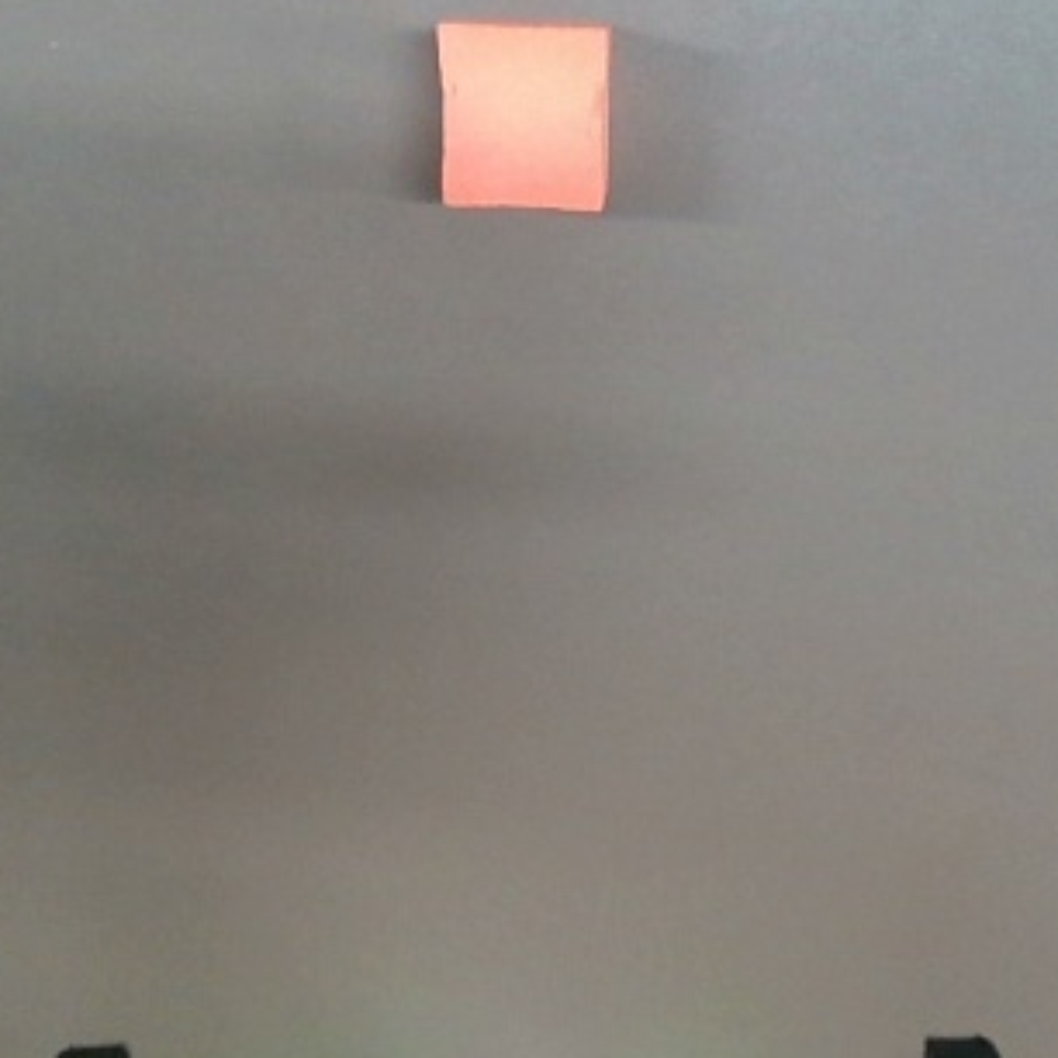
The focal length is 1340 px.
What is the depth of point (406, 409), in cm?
57.9
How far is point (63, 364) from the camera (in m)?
0.578
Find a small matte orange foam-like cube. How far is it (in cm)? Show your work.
Location: (523, 84)
Endpoints: (519, 205), (524, 25)
Size in pixels = √((524 − 519)² + (205 − 25)²) = 180 px
Actual size ≈ 6.2 cm
Distance = focal length × actual size ÷ size in pixels = 1340 × 6.2 ÷ 180 = 46.2 cm
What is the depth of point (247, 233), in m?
0.552
